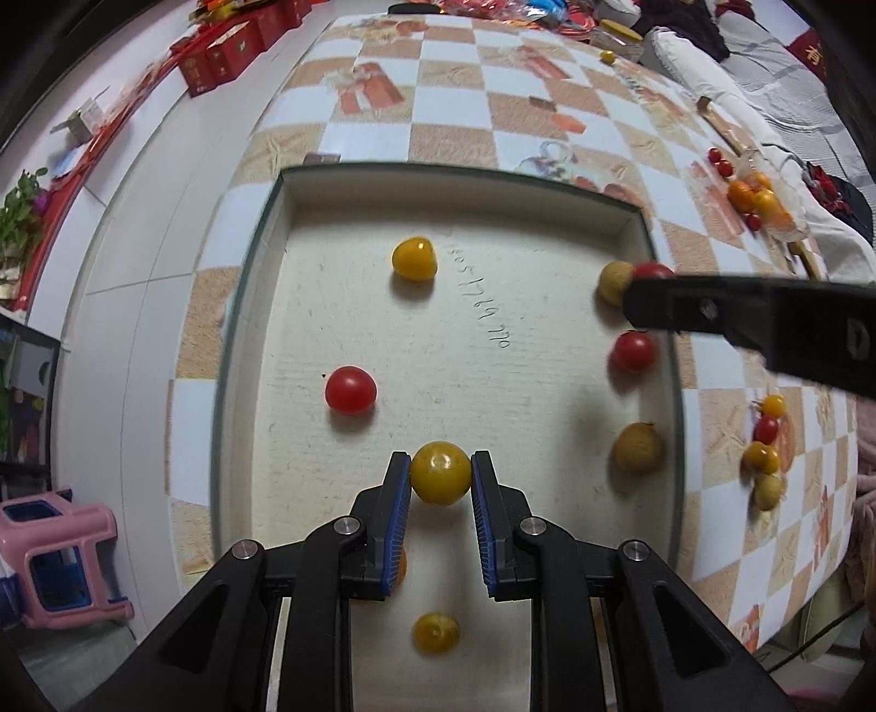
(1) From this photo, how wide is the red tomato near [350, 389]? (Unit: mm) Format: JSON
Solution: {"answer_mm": 23}
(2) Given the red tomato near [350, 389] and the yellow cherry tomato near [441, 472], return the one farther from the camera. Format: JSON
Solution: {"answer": "red tomato"}
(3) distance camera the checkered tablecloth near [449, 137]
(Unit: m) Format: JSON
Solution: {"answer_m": 0.202}
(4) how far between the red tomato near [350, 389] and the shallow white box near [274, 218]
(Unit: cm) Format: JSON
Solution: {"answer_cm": 10.1}
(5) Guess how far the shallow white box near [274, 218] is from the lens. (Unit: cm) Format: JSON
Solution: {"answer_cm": 14.8}
